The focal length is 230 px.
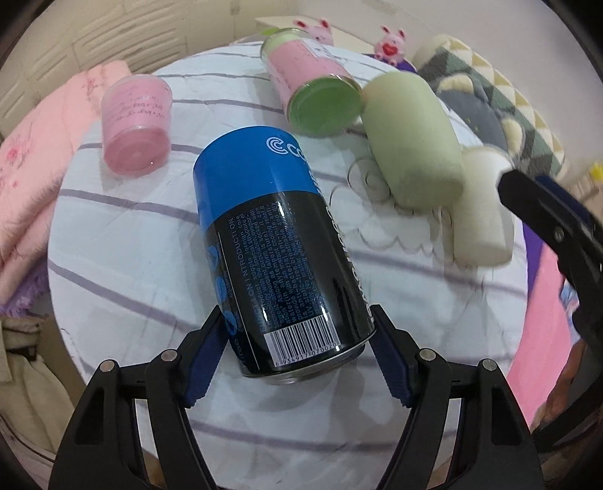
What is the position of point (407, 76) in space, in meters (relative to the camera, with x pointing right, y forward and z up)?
(0.093, 0.139, 0.144)

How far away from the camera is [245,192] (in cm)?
9.4

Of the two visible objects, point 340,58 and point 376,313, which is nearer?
point 376,313

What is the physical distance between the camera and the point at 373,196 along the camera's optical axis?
17.1cm

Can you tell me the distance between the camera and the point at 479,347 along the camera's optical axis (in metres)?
0.134

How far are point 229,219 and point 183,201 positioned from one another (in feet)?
0.259

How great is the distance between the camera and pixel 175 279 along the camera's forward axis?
0.129 m

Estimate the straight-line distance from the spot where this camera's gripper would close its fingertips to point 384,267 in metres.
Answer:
0.067

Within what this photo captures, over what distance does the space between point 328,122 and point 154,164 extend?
14.6 cm

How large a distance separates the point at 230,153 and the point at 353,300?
8.5 cm

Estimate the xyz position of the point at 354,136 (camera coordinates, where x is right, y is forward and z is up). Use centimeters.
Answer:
(5.4, 19.6, 10.4)

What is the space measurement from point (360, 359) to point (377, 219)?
0.321 ft

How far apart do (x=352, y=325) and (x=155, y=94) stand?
20.4 centimetres

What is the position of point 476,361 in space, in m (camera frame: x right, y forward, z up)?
(0.146, 0.128, -0.092)

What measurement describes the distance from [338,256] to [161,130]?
0.481ft

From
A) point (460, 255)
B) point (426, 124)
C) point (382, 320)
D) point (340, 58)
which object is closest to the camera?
point (382, 320)

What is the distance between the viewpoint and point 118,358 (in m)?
0.103

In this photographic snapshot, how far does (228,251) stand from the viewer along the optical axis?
9.1 centimetres

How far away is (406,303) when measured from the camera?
14.2 centimetres

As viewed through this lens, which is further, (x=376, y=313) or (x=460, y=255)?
(x=460, y=255)

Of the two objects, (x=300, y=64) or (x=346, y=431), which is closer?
(x=346, y=431)

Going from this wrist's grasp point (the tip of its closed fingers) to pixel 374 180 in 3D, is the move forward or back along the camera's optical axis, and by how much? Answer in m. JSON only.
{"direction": "forward", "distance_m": 0.047}

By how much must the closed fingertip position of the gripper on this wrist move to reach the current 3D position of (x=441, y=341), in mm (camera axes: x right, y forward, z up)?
(104, 4, -33)

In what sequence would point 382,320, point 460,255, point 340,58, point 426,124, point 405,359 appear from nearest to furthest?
point 405,359 < point 382,320 < point 426,124 < point 460,255 < point 340,58

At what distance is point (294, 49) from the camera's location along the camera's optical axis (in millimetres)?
150

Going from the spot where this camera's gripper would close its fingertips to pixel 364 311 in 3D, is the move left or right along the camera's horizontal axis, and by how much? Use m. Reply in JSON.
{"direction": "right", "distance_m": 0.028}

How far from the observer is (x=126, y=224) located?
137 mm
